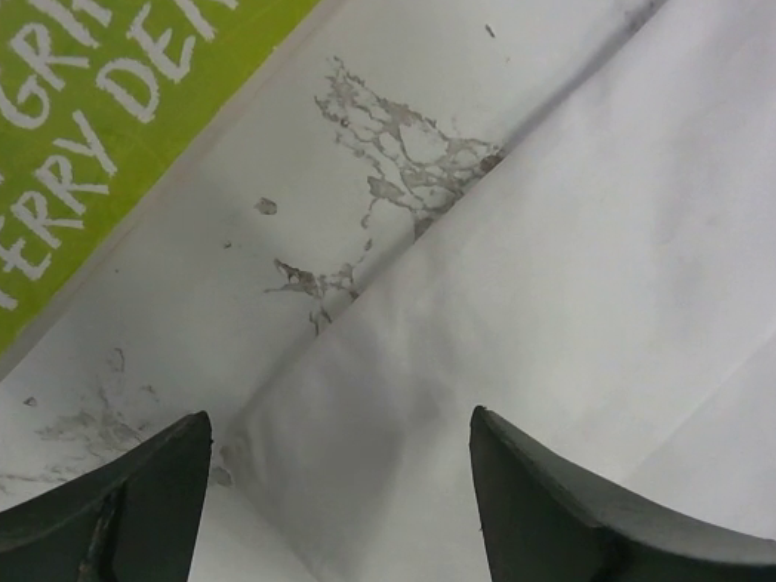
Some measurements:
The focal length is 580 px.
Operator: The book within 4.9 centimeters of the fingers' ends? Reply YES or NO.
Robot: NO
Operator: Could you tell me how far to the left or right the cloth at (610, 295) is from the fingers?
Robot: 7.4 centimeters right
Operator: Moving forward 7.1 centimeters along where it's aimed, does the hand stay short of the cloth at (610, 295)? Reply YES or NO.
Robot: NO
